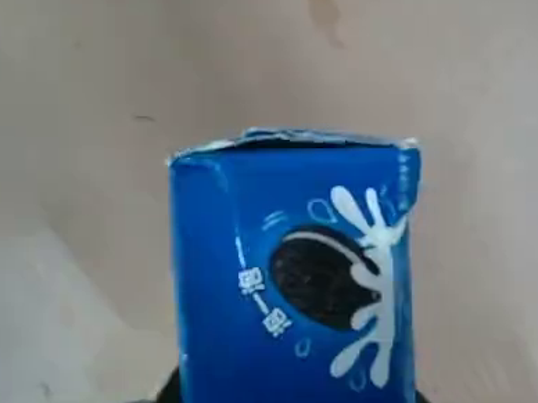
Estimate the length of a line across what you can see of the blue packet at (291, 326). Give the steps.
Physical size ≈ 4.4 cm
Edges: (179, 326), (411, 326)
Size in the image = 411 - 179 = 232 px
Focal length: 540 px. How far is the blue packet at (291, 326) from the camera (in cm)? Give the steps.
Depth = focal length × physical size / size in the image = 540 × 4.4 / 232 = 10.2 cm
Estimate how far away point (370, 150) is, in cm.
9.7
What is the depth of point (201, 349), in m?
0.101
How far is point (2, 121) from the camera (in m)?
0.534
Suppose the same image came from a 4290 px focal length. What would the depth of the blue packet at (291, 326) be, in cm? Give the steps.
Depth = focal length × physical size / size in the image = 4290 × 4.4 / 232 = 81.4 cm
